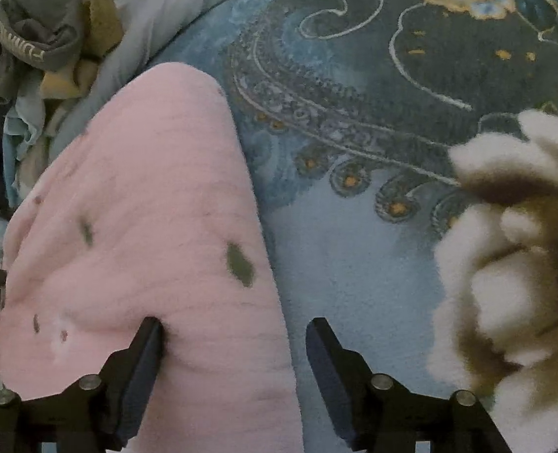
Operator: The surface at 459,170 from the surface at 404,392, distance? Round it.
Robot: 0.10 m
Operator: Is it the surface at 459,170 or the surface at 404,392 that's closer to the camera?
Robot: the surface at 404,392
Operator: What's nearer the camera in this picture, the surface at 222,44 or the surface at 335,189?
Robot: the surface at 335,189
